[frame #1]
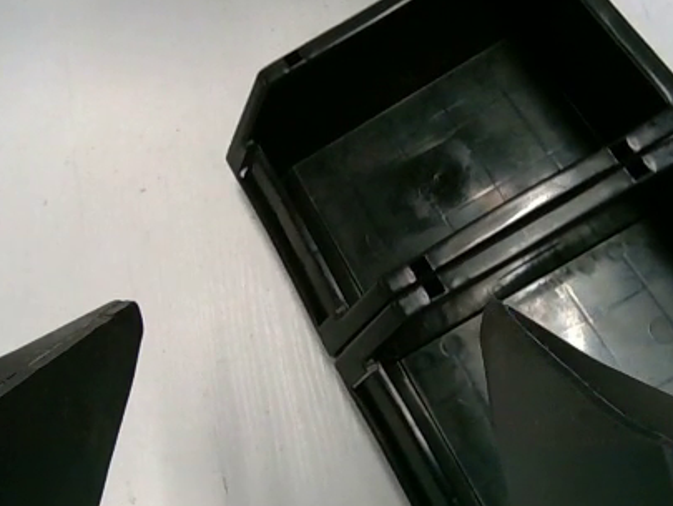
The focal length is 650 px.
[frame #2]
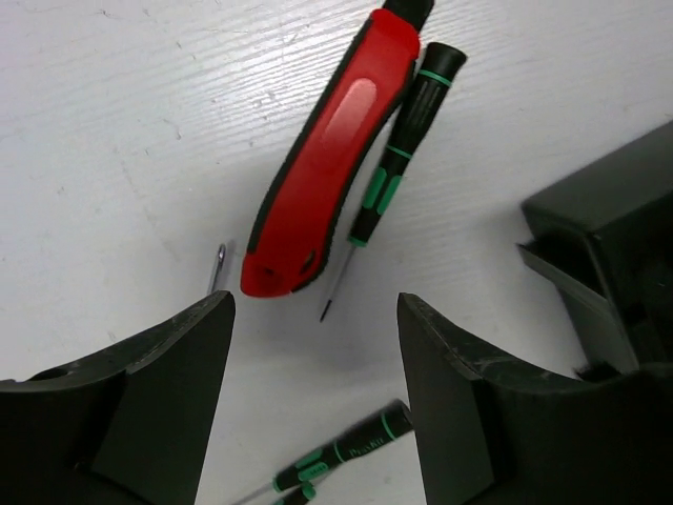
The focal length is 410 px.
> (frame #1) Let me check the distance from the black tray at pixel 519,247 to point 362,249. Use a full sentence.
The black tray at pixel 519,247 and point 362,249 sit about 10.9 cm from each other.
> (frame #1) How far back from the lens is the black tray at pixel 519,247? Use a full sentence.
The camera depth at the black tray at pixel 519,247 is 24.8 cm.
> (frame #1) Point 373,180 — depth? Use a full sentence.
The estimated depth of point 373,180 from the camera is 34.9 cm.
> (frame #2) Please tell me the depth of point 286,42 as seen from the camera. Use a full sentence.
From the lens, point 286,42 is about 18.6 cm away.
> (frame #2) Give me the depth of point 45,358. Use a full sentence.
The distance from the camera to point 45,358 is 23.6 cm.
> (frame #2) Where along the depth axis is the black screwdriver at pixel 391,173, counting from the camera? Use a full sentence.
Looking through the camera, the black screwdriver at pixel 391,173 is about 19.3 cm away.
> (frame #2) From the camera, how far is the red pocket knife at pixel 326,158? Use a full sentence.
From the lens, the red pocket knife at pixel 326,158 is about 18.1 cm away.
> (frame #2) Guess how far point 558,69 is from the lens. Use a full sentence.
Seen from the camera, point 558,69 lies at a depth of 19.0 cm.
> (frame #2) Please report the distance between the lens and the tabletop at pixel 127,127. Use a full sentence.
By my estimate, the tabletop at pixel 127,127 is 19.7 cm from the camera.
